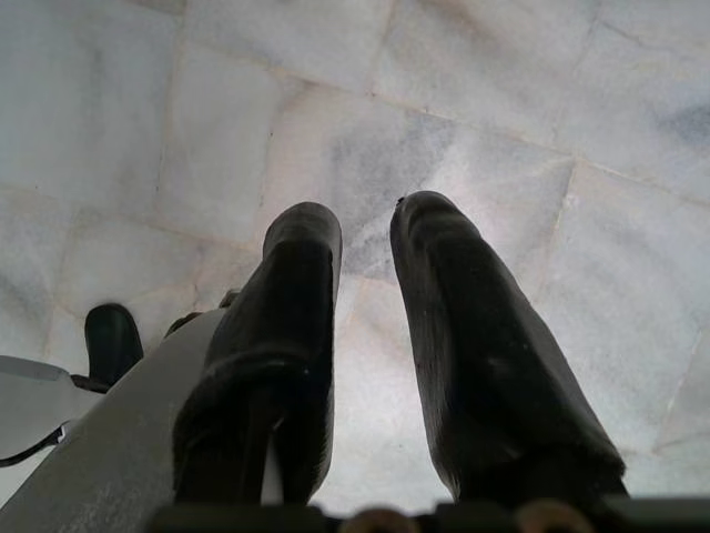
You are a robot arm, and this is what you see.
Find the distance between point [113, 281] and the camera.
A: 62.7 cm B: 102.1 cm
Answer: A
Find the distance between point [342, 27] and the camera.
A: 62.8 cm B: 96.2 cm C: 41.0 cm D: 26.8 cm
Answer: A
Find the distance between point [83, 148] and the camera.
A: 62.1 cm B: 28.9 cm
Answer: A
Find the distance between point [90, 352] and the camera.
A: 13.5 cm B: 28.8 cm C: 6.4 cm D: 61.4 cm
Answer: D
